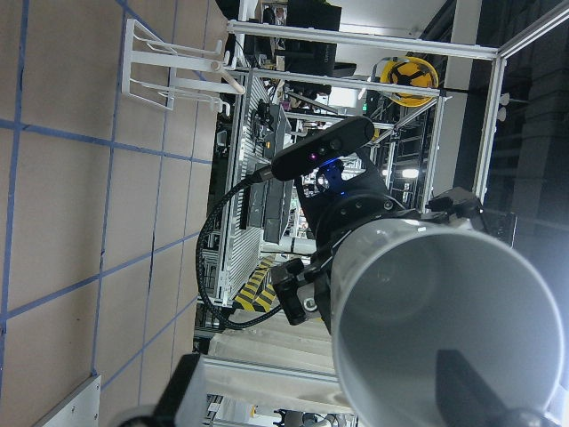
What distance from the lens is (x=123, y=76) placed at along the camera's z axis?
0.738m

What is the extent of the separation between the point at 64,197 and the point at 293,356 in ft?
4.903

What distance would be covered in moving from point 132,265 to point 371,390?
0.811 meters

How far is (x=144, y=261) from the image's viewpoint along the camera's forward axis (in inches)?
37.84

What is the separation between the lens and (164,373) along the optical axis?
1.224 metres

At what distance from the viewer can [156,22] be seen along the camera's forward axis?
2.802ft

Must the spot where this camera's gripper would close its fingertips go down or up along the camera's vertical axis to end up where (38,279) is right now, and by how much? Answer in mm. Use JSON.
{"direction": "down", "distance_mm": 34}

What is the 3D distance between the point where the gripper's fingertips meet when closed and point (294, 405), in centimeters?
162.9

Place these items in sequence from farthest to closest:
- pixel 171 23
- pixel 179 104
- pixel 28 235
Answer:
pixel 179 104, pixel 171 23, pixel 28 235

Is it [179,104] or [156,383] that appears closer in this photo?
[179,104]

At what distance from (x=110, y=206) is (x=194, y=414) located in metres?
0.707

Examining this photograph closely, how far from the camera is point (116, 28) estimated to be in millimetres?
699

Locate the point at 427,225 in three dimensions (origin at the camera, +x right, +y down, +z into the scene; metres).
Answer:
(0.059, 0.004, 0.175)

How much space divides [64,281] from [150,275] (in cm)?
36.6

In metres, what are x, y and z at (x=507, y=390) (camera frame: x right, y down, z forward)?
(0.089, 0.071, 0.166)

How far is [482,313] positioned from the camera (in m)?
0.186

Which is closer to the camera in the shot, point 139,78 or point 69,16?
point 69,16

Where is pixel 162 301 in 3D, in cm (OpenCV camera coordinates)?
(-33.8, 23.3, 112.0)

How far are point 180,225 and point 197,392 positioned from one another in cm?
108.6

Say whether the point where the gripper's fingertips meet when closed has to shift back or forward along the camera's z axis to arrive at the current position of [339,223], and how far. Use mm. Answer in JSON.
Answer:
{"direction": "forward", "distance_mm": 146}

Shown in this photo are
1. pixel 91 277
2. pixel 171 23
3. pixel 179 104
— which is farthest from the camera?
pixel 179 104

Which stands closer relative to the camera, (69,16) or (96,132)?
(69,16)

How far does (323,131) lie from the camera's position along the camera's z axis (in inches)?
12.58

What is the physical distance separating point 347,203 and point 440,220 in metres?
0.074

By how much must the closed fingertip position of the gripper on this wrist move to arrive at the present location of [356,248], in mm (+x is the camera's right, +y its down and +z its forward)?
(20, -42, 30)

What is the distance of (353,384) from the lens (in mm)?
162

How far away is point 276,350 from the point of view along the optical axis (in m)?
1.932
